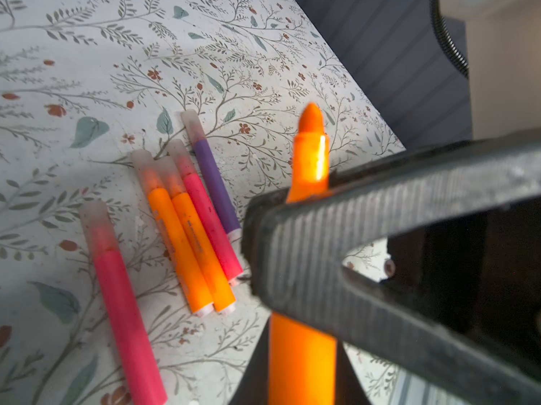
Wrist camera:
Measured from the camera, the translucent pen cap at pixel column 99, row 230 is 158 millimeters away.
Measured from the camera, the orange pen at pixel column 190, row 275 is 179 millimeters away.
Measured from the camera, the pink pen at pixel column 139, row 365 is 142 millimeters away.
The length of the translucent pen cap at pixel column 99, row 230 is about 36 millimeters.
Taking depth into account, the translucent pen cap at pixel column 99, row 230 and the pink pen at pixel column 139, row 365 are 82 millimeters apart.
